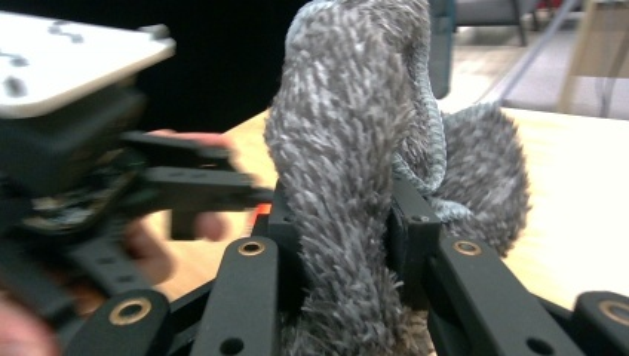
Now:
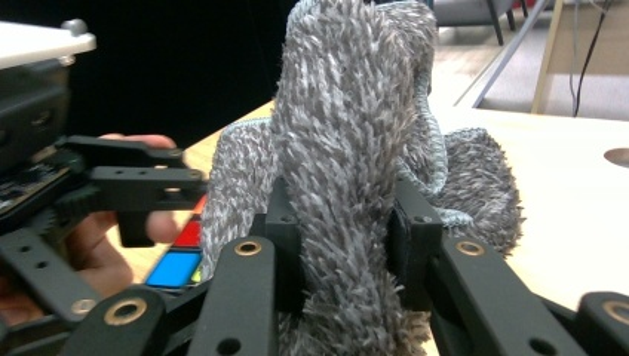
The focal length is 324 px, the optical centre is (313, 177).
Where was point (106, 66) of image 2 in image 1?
hidden
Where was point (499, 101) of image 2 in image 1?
[521, 103]
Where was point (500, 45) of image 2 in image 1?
[523, 45]
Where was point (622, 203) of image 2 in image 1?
out of view
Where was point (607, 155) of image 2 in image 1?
out of view
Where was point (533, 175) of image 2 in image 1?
[567, 178]
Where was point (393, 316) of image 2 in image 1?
moved
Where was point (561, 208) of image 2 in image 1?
[599, 212]
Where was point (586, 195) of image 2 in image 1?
out of view
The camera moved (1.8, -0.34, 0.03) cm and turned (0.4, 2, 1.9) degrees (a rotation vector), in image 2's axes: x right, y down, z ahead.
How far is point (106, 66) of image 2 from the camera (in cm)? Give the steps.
Match in image 1: hidden, so can't triangulate
Estimated depth ~ 84.8 cm
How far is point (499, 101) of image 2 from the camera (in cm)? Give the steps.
Match in image 1: (521, 103)
Lens distortion: small
Corrected for the turn = (521, 103) rotated by (-0.4, -2, -1.9) degrees = (503, 100)
Disparity in x = 503 - 499 = 4 px, too small to triangulate
Estimated depth ~ 157.0 cm
